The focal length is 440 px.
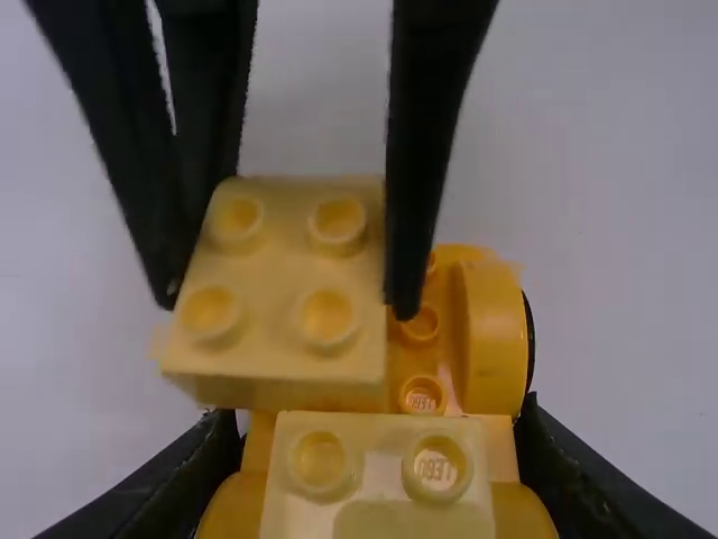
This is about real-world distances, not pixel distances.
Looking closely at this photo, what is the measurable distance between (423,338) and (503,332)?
0.016m

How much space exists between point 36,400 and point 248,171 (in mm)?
90

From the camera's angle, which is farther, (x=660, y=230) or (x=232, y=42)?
(x=660, y=230)

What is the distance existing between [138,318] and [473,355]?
0.093 meters

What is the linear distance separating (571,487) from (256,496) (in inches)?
1.96

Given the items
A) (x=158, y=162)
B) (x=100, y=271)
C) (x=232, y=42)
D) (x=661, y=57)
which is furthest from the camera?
(x=661, y=57)

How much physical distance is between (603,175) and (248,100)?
0.135 m

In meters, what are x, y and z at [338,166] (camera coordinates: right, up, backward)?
(-0.011, 0.037, -0.152)

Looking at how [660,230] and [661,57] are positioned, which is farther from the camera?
[661,57]

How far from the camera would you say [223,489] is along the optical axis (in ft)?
0.199

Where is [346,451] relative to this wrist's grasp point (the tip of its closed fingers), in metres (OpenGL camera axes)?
(-0.004, 0.007, 0.029)

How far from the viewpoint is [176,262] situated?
0.069 m

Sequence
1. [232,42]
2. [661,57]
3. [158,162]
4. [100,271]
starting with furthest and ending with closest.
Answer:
[661,57], [100,271], [232,42], [158,162]

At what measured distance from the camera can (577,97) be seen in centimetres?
16.9

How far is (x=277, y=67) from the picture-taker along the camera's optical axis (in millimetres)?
186

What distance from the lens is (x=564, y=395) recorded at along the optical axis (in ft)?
0.350

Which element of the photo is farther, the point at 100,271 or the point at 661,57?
the point at 661,57

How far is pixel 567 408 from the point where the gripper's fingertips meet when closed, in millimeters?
49

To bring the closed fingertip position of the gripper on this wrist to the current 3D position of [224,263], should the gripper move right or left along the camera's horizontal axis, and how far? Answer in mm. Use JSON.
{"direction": "left", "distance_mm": 24}

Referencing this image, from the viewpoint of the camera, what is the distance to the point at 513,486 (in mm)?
62

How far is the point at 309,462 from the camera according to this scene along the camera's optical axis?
0.068 meters

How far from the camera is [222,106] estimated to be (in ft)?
0.277

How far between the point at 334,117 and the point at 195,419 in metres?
0.116

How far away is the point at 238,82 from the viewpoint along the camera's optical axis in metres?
0.090

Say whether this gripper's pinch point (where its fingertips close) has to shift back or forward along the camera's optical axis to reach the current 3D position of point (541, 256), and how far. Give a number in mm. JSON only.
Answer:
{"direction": "forward", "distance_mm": 34}

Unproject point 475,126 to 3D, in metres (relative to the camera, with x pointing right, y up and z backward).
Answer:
(0.039, 0.054, -0.161)

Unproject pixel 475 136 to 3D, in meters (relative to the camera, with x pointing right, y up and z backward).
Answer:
(0.039, 0.050, -0.158)
